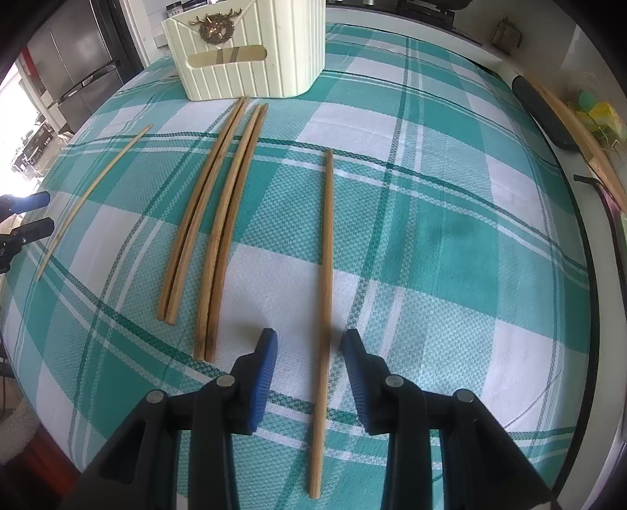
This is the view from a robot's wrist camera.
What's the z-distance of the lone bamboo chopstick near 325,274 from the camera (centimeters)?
I'd estimate 13.7 centimeters.
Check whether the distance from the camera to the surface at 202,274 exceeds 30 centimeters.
nope
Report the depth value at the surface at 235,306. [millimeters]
Somewhere near 132 millimeters.
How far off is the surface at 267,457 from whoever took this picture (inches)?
Maybe 4.0 inches.
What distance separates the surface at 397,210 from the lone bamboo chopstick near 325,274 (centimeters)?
My estimate is 6.8 centimeters.
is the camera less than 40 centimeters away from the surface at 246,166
yep
